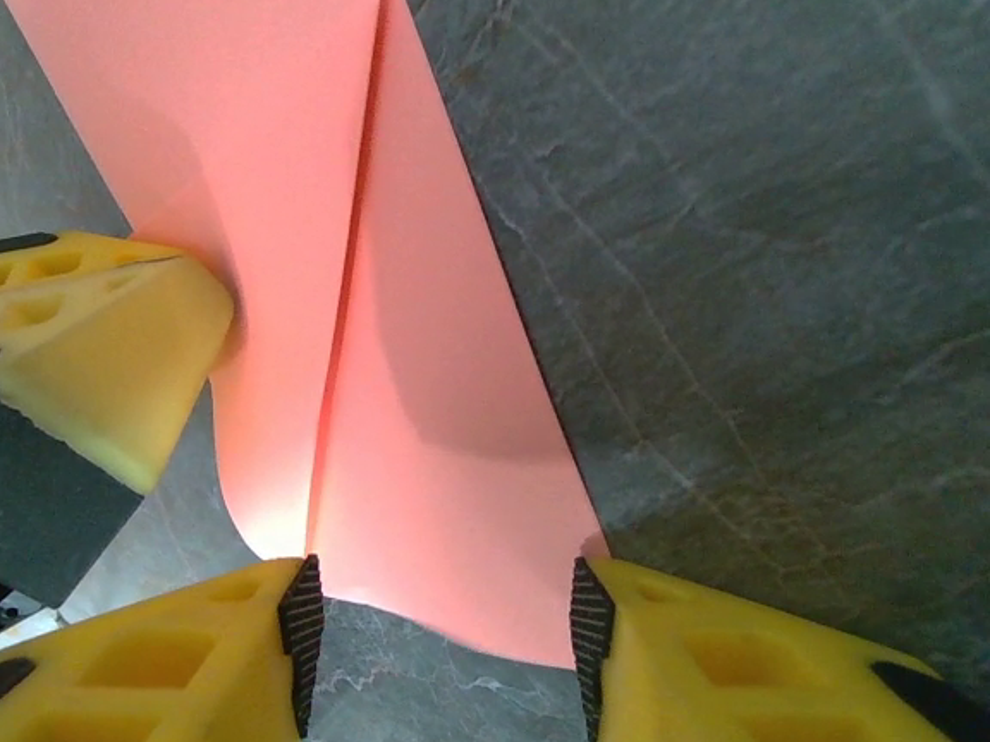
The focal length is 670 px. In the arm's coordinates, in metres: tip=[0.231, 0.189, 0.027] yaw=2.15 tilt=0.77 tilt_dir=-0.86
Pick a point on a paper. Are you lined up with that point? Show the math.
Paper: at (243, 81)
Spot straight below the gripper: (509, 538)
Gap right in the image ≈ -0.054 m
Gap up in the image ≈ 0.059 m
Image right, in the arm's axes = (cos(yaw), sin(yaw)) = (cos(2.15), sin(2.15)) = (-0.547, 0.837)
Image up, in the arm's axes = (-sin(yaw), cos(yaw)) = (-0.837, -0.547)
Move = gap right · image right + gap up · image up = -0.054 · (-0.547, 0.837) + 0.059 · (-0.837, -0.547) = (-0.020, -0.077) m
New position = tip + move = (0.231, 0.189) + (-0.020, -0.077) = (0.211, 0.112) m
Distance to move = √((-0.020)² + (-0.077)²) = 0.080 m
Lined up (within 0.02 m)? 0.080 ≥ 0.02, so no
